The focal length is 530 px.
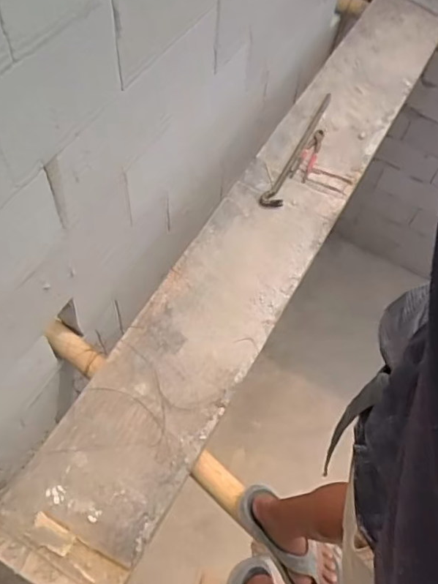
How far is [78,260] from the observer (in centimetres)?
125.8

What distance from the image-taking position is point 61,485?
1.185 meters

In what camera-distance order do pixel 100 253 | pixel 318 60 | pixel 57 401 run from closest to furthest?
pixel 100 253, pixel 57 401, pixel 318 60

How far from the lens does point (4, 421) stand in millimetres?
1336

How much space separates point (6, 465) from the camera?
1.465 metres

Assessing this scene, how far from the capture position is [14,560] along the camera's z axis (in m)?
1.089

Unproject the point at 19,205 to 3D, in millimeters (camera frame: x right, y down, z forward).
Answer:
(-359, -156, 962)

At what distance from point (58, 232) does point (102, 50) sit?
0.374m

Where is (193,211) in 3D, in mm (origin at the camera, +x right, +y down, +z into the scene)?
(-90, -283, 1873)

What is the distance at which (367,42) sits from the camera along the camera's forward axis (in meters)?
2.068

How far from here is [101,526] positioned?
3.715 feet

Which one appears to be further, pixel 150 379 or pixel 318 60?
pixel 318 60

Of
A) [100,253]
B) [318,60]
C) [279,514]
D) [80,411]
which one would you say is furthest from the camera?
[318,60]

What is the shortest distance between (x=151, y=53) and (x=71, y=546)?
103.0 cm

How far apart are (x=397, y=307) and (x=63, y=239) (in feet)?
2.740

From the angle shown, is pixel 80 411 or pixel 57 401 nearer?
pixel 80 411

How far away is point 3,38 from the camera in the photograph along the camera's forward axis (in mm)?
745

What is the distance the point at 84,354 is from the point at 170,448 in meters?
0.362

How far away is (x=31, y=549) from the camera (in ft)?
3.593

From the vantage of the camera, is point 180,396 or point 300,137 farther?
point 300,137

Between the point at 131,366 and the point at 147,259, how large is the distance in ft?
1.586

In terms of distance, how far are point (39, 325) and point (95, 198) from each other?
32.5 cm

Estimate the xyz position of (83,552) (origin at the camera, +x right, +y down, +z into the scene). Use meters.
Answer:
(-0.279, 0.539, 1.107)
